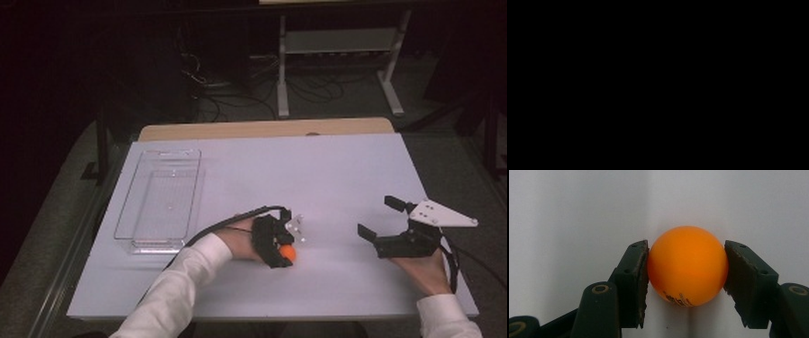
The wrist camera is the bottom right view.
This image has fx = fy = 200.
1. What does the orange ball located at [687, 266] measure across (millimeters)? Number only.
35
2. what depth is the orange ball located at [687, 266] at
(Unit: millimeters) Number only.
74
